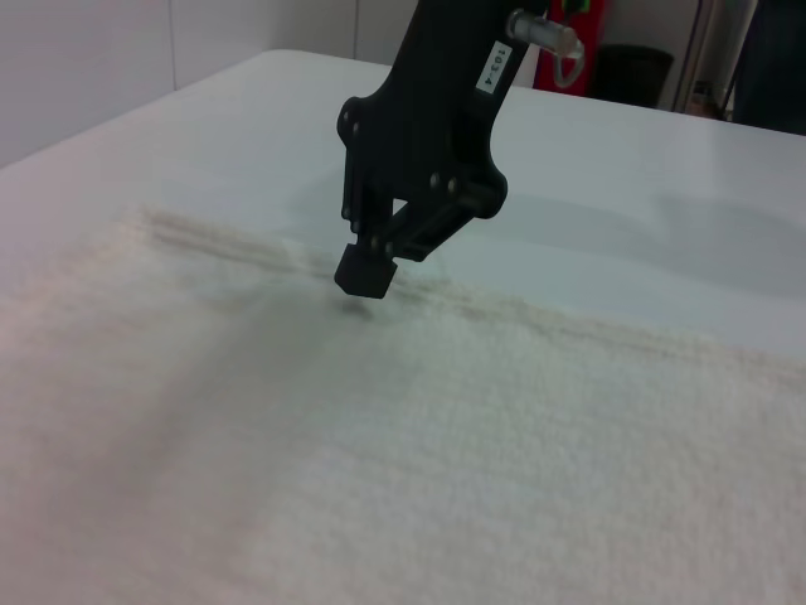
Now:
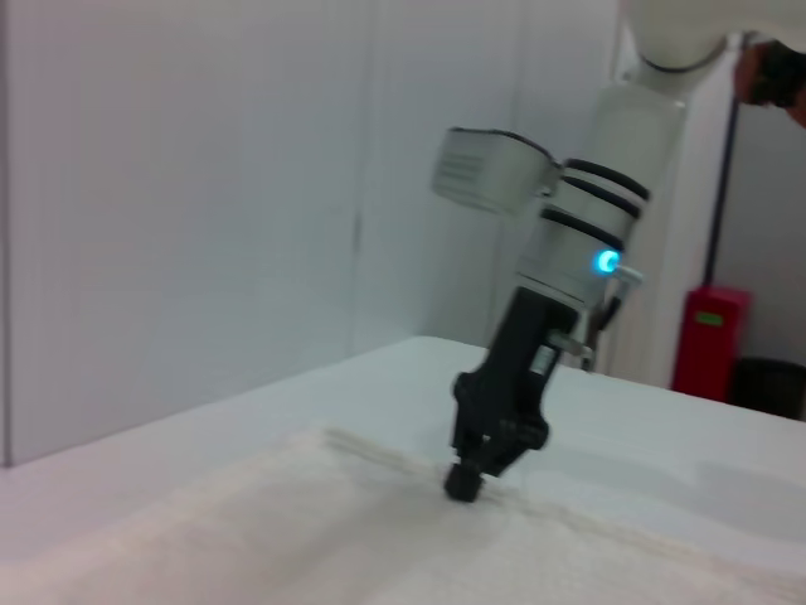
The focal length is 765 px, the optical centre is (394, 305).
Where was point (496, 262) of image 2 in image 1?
out of view
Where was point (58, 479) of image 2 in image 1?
out of view
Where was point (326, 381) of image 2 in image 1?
[145, 129]
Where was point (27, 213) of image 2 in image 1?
out of view
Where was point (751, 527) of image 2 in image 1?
[752, 287]
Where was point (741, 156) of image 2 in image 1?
out of view
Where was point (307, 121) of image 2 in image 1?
out of view
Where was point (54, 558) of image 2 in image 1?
out of view
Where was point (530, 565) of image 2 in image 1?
[491, 407]
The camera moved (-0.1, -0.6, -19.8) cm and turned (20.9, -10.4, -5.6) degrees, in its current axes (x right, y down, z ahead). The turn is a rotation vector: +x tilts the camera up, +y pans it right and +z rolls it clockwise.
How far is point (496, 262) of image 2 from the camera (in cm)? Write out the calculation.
In image 1: out of view, so can't triangulate
Depth ~ 117.2 cm
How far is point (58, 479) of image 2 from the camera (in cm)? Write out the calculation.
In image 1: out of view, so can't triangulate
Depth ~ 50.4 cm
